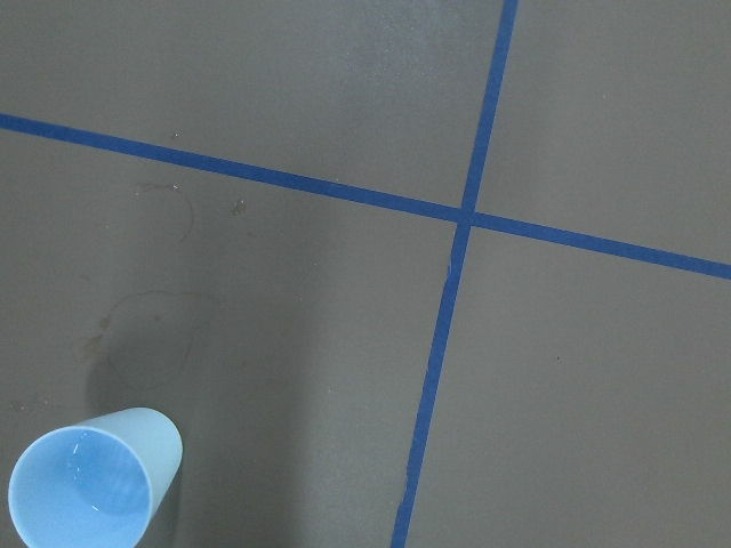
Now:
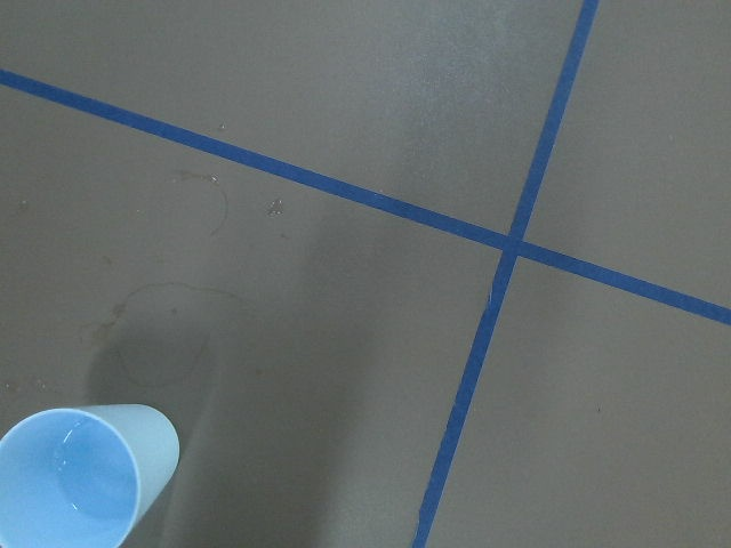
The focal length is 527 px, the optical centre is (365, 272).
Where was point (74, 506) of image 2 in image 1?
[94, 506]
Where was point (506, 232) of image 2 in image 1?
[458, 205]
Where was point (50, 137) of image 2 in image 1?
[9, 165]
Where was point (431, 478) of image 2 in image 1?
[413, 438]
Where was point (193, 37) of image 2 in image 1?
[133, 48]
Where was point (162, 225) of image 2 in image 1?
[133, 238]
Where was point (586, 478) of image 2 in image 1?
[552, 420]
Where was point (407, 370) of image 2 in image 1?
[381, 344]
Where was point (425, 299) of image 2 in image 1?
[390, 277]
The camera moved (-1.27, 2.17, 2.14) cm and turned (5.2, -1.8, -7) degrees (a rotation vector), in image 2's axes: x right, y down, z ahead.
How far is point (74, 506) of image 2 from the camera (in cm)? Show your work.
In image 1: (94, 506)
Lens distortion: small
With the camera's turn undone = (94, 506) rotated by (-5.2, 1.8, 7) degrees = (74, 526)
Disparity in y = 526 - 506 = 20 px
Pixels from centre = 526 - 272 = 254 px
Depth = (focal length * move down - pixels from centre * move ahead) / disparity = (527 * 2.17 - 254 * 2.14) / 20 = (1143.59 - 543.56) / 20 = 600.03 / 20 = 30.0 cm
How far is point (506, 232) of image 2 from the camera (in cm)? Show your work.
In image 1: (458, 205)
Lens distortion: small
With the camera's turn undone = (458, 205) rotated by (-5.2, 1.8, 7) degrees = (479, 266)
Disparity in y = 266 - 232 = 34 px
Pixels from centre = 266 - 272 = -6 px
Depth = (focal length * move down - pixels from centre * move ahead) / disparity = (527 * 2.17 - (-6) * 2.14) / 34 = (1143.59 - (-12.84)) / 34 = 1156.43 / 34 = 34.0 cm
